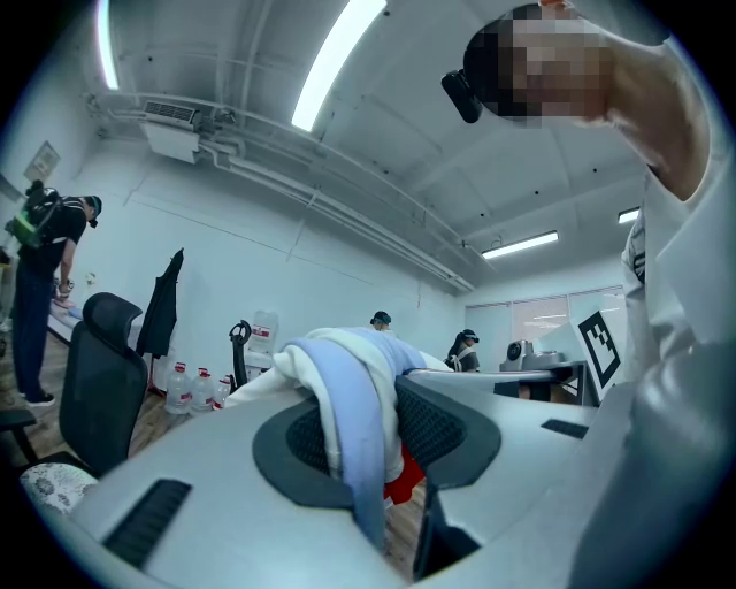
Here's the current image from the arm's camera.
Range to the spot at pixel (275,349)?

About 1854 mm from the camera.

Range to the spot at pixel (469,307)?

About 3577 mm from the camera.

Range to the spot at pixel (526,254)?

About 2728 mm from the camera.

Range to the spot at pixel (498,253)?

About 2311 mm from the camera.

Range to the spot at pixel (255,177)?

About 1578 mm from the camera.

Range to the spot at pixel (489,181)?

About 2038 mm from the camera.

